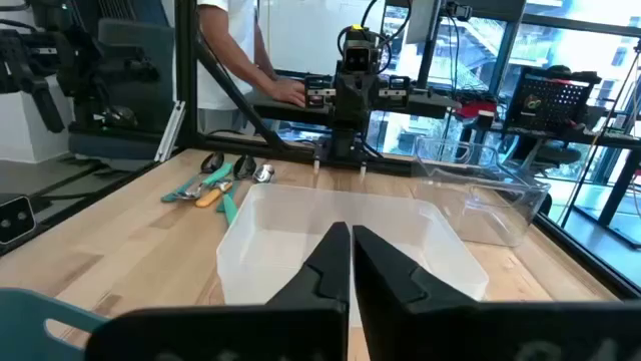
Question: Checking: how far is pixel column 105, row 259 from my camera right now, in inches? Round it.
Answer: 14

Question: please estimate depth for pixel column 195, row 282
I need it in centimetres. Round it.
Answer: 35

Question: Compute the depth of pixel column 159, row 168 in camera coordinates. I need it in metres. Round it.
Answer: 0.62

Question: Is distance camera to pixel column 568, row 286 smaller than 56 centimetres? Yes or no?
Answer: yes

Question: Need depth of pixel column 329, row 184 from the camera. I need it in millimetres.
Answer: 662

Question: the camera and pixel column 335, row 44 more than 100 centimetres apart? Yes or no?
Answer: yes

